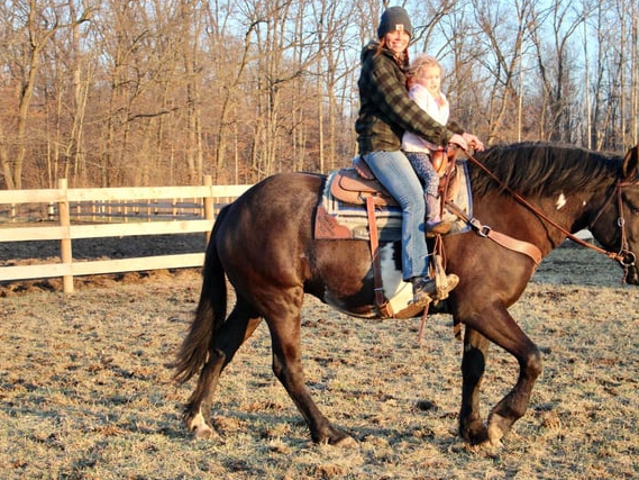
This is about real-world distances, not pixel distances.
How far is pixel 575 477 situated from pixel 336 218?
2154mm

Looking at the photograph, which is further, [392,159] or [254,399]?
[254,399]

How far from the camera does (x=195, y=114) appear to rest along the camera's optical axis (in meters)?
27.8

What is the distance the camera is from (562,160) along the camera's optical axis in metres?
4.72

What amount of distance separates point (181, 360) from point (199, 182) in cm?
2328

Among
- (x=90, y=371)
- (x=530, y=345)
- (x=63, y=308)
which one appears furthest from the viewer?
(x=63, y=308)

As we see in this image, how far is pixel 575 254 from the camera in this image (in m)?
15.6

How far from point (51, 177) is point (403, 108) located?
25600 millimetres

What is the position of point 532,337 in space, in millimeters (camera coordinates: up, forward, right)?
(-1098, 7768, 2397)

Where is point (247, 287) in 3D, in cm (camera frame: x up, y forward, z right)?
(-33, 498, -50)

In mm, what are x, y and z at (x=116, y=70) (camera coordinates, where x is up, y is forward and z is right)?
(6228, 26292, -7440)

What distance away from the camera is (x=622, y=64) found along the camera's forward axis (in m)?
39.0

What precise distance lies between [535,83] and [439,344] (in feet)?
118

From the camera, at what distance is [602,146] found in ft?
137

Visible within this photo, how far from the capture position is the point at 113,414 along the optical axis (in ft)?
17.8

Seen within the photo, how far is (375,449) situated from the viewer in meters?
4.50

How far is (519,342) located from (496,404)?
77cm

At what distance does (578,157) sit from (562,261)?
10.5m

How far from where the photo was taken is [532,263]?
460 centimetres

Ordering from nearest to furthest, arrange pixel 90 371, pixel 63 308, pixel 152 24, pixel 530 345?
1. pixel 530 345
2. pixel 90 371
3. pixel 63 308
4. pixel 152 24

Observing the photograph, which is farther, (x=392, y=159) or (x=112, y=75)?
(x=112, y=75)

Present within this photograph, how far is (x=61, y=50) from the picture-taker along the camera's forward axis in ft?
86.1

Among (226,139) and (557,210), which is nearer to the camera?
(557,210)
